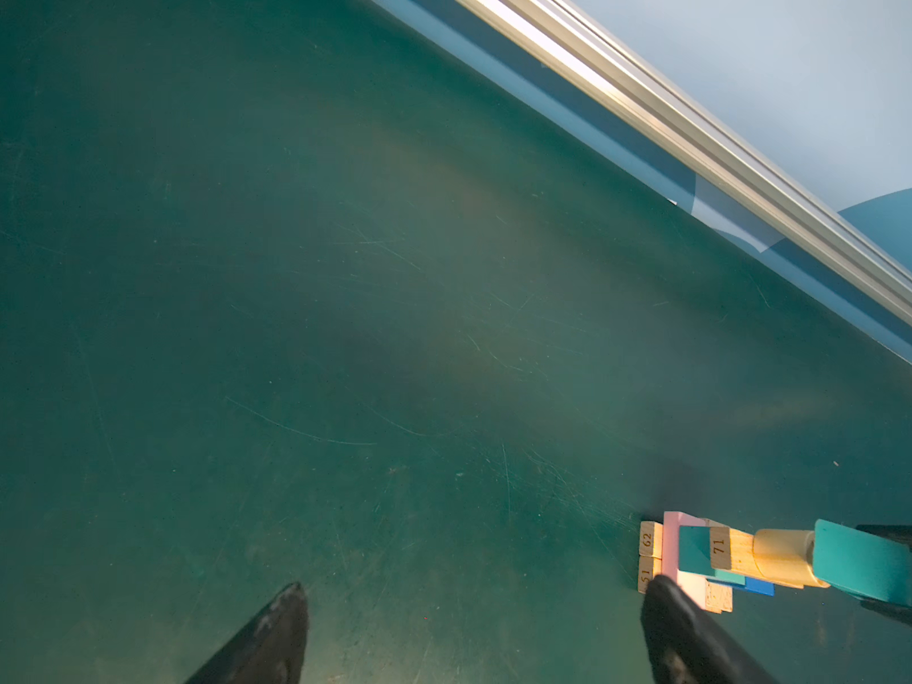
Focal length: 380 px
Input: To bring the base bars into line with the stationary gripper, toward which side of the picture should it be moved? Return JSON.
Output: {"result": "left"}
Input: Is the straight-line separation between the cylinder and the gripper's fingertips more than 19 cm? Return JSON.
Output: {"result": true}
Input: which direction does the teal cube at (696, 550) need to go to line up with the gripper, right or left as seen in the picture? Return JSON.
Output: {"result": "left"}
